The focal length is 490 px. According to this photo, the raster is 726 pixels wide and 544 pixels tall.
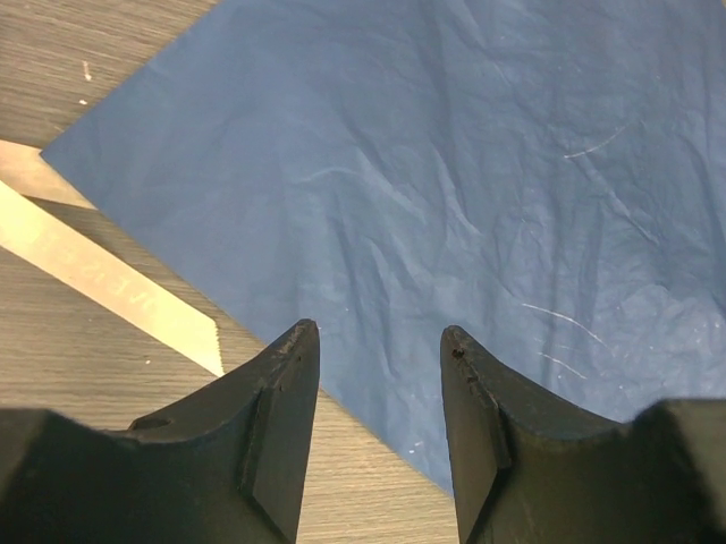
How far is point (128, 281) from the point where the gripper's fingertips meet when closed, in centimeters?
18.0

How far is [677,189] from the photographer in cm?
41.9

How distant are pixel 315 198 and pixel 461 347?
0.682 ft

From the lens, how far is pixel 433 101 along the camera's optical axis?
0.344 m

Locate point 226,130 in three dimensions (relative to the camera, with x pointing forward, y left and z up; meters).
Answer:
(0.292, 0.080, 0.083)

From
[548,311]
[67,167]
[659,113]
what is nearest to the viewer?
[67,167]

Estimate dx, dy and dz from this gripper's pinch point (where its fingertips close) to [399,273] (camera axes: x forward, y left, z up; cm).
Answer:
(17.9, -2.1, 1.8)

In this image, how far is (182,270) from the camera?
28.0 cm

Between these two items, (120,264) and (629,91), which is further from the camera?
(629,91)

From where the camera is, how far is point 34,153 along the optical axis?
0.819ft

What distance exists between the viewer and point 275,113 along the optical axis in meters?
0.303

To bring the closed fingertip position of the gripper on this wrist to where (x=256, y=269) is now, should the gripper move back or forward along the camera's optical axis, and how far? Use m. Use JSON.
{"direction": "forward", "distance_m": 0.143}

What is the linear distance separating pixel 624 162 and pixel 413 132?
20.1 centimetres

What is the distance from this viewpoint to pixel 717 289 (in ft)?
1.305

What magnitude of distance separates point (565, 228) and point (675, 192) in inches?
5.01

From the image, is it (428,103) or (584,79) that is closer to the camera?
(428,103)

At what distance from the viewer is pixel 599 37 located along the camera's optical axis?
0.410 m

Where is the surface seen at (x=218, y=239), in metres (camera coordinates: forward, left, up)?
(0.287, 0.083, 0.019)

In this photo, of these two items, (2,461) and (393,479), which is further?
(393,479)

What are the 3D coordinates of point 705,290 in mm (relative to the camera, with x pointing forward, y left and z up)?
(394, -287, -16)

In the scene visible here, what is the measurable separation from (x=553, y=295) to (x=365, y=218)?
163mm

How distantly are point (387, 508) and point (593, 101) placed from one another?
0.357 metres

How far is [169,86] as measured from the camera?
11.16 inches

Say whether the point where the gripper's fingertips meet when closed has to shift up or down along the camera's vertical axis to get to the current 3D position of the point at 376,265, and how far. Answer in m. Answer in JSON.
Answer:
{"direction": "up", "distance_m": 0.023}

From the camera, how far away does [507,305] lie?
359 mm

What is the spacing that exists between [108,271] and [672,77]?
49.0cm

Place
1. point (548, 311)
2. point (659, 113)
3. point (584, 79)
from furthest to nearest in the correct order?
1. point (659, 113)
2. point (584, 79)
3. point (548, 311)
